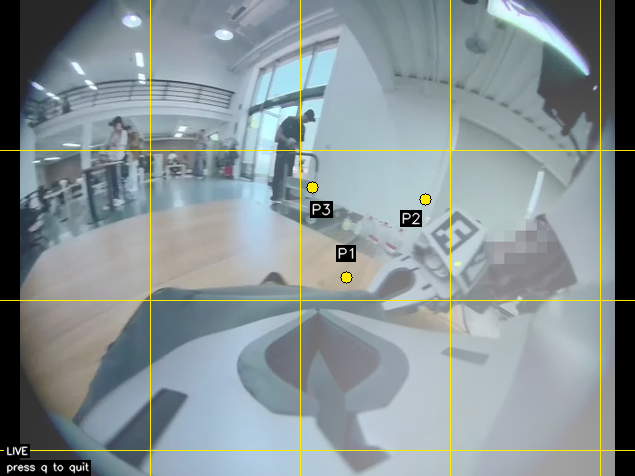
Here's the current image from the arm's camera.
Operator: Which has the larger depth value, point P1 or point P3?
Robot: Point P3.
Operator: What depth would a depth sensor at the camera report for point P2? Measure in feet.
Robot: ~5.9ft.
